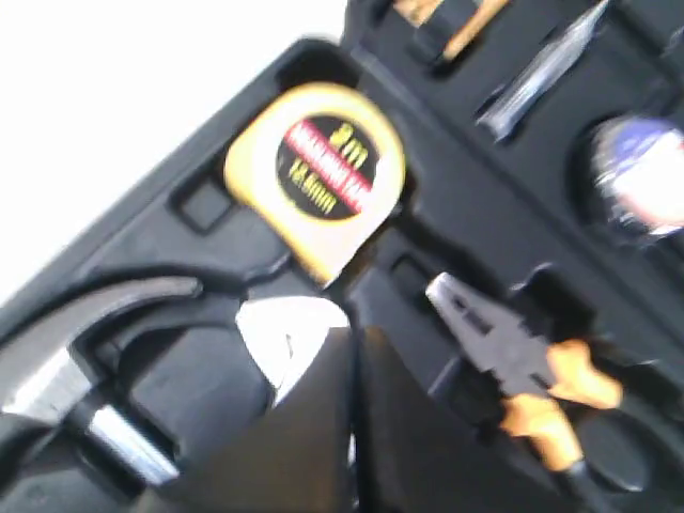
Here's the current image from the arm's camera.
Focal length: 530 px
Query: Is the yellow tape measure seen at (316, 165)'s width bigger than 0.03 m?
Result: Yes
